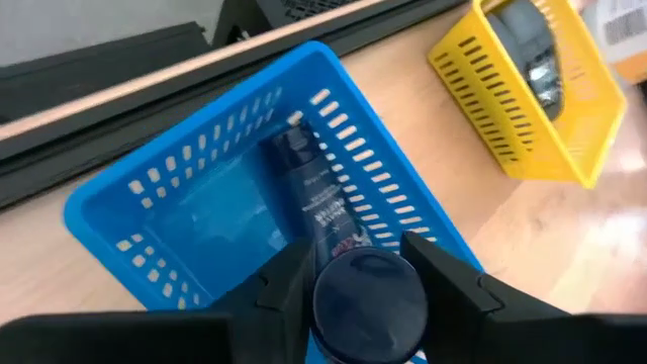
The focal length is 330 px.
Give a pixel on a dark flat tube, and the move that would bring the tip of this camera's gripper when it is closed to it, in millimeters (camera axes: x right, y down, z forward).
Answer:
(367, 293), offset (0, 8, -27)

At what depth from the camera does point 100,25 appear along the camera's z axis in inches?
34.84

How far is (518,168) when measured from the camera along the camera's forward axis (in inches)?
10.12

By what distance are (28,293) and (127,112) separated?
7.8cm

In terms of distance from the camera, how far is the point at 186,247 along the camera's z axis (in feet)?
0.480

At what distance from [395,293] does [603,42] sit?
433mm

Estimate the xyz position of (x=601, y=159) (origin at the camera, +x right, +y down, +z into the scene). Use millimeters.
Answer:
(197, -19, 232)

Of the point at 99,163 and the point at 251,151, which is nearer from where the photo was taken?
the point at 99,163

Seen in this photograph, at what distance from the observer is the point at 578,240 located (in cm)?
31.0

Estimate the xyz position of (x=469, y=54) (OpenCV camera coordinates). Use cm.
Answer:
(9.6, -8.8, 21.7)

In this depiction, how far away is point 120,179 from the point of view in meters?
0.095

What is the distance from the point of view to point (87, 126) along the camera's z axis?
12.5cm

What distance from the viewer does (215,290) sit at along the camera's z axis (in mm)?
150

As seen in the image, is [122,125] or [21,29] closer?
[122,125]

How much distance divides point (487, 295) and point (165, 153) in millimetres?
96

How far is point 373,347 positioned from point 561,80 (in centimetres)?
29.3

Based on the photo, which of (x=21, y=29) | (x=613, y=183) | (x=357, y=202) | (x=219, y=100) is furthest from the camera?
(x=21, y=29)

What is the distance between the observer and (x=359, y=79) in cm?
21.0
